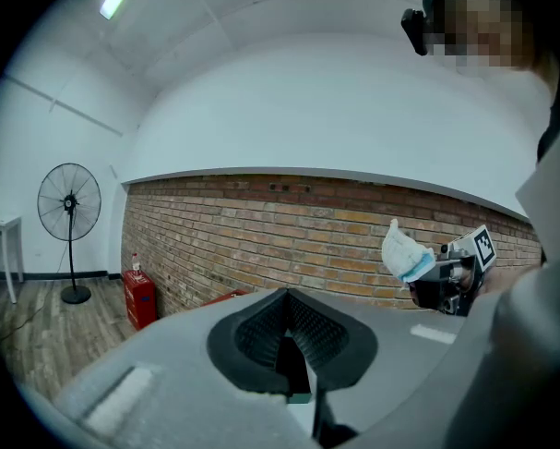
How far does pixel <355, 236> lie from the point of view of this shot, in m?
approx. 0.611 metres

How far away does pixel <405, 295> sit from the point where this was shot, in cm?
approx. 50.4 centimetres

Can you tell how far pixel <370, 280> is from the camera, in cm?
approx. 56.9 centimetres

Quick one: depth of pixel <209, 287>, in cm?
approx. 81.3 centimetres

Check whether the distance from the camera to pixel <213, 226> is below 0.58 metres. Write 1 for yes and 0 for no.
0

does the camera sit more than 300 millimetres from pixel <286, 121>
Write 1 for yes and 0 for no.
1

